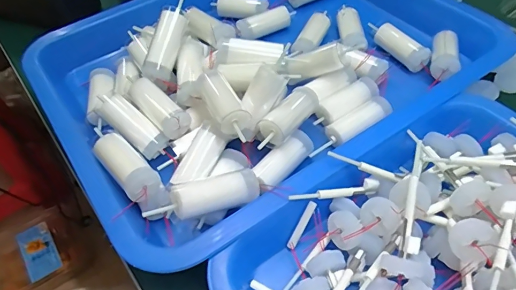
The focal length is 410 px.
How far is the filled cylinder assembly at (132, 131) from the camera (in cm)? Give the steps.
Opposite edges: (99, 95), (162, 151)
True span: about 5.7 cm
Apparent span = sqrt((162 - 99)^2 + (151 - 95)^2) = 84 px
Depth = focal length * true span / apparent span = 410 * 5.7 / 84 = 27.8 cm
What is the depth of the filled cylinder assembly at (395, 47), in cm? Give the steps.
Opposite edges: (367, 24), (428, 63)
True span: about 6.0 cm
Apparent span = sqrt((428 - 367)^2 + (63 - 24)^2) = 72 px
Depth = focal length * true span / apparent span = 410 * 6.0 / 72 = 34.2 cm
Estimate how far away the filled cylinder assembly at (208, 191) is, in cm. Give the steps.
Opposite edges: (141, 214), (260, 186)
True span: about 6.8 cm
Apparent span = sqrt((260 - 141)^2 + (214 - 186)^2) = 122 px
Depth = focal length * true span / apparent span = 410 * 6.8 / 122 = 22.9 cm
